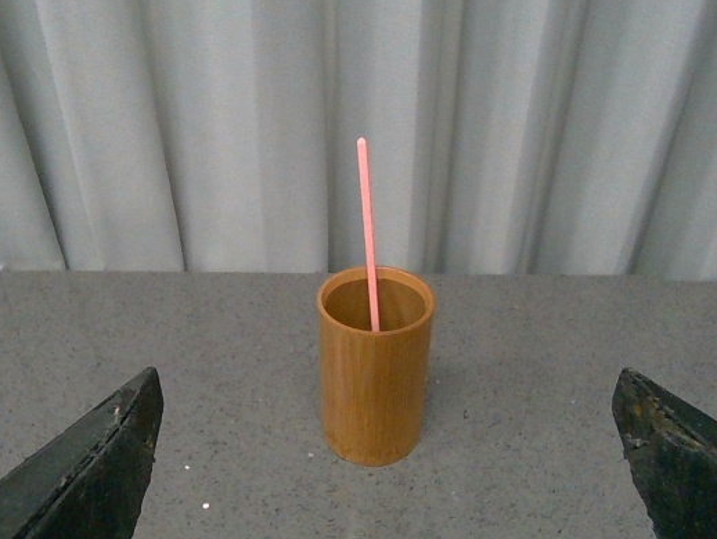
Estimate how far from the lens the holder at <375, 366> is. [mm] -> 366 millimetres
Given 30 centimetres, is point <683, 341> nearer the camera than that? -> No
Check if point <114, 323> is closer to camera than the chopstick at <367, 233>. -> No
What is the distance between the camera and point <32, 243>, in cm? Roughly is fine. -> 62 centimetres
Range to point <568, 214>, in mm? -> 674 millimetres
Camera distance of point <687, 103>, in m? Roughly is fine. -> 0.60 metres
